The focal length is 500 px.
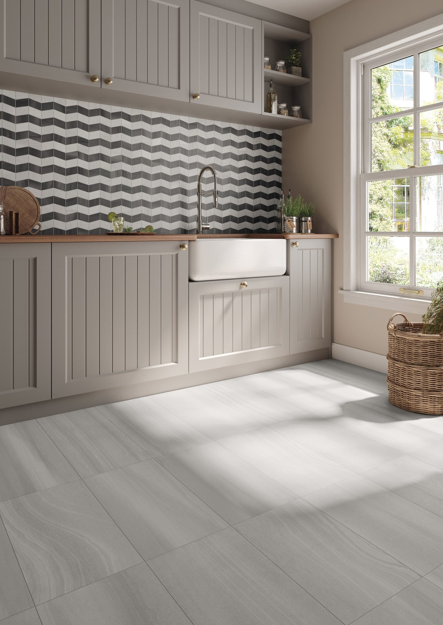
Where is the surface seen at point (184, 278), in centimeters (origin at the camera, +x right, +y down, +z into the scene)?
(-22, -21, 298)

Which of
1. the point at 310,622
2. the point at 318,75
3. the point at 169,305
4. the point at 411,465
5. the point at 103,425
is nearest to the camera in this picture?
the point at 310,622

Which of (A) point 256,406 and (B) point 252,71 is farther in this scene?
(B) point 252,71

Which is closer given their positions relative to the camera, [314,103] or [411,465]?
[411,465]

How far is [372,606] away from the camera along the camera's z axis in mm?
1257

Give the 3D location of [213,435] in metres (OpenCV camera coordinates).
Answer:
(-0.04, 0.59, 2.36)

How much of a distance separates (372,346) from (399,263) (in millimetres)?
609

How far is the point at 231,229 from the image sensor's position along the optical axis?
3.95 meters

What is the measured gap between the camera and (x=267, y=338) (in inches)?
136

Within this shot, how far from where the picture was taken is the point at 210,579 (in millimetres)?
1364

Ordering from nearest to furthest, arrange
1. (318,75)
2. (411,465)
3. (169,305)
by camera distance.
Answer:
(411,465) < (169,305) < (318,75)

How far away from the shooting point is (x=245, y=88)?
11.3 ft

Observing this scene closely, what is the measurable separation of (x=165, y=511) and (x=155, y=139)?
8.59 ft

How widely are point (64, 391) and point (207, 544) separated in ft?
4.61

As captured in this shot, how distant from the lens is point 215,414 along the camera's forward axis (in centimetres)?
266

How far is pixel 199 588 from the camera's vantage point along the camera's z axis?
4.35 feet

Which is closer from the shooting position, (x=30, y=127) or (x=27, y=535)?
(x=27, y=535)

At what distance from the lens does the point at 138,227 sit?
349 centimetres

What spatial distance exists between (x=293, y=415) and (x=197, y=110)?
2.16 metres

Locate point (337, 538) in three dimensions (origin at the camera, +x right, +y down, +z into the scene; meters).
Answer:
(0.36, 0.71, 1.54)

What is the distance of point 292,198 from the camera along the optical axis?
13.3 ft

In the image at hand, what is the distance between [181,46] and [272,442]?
2.44 m

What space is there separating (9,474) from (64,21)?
7.73 feet
